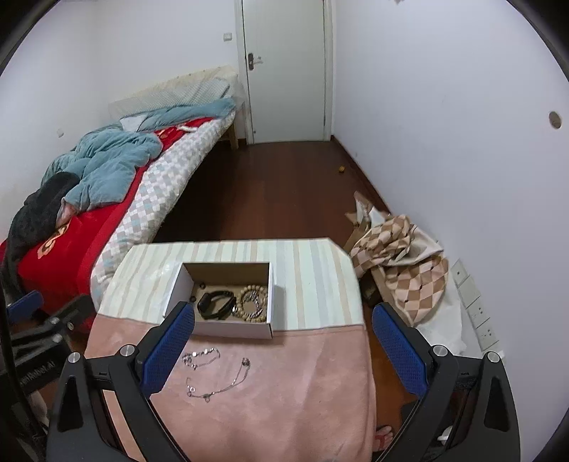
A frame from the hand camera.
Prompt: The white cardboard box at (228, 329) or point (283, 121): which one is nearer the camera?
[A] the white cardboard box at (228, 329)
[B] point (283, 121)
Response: [A] the white cardboard box at (228, 329)

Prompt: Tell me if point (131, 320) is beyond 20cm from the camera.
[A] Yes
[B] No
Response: [A] Yes

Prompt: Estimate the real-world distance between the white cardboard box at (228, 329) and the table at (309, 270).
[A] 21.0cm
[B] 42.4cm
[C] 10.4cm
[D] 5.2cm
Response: [A] 21.0cm

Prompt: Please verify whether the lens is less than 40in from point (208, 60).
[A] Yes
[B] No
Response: [B] No

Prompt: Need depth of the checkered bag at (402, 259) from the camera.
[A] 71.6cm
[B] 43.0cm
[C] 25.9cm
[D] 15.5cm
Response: [A] 71.6cm

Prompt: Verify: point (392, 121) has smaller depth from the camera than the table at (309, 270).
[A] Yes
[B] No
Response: [B] No

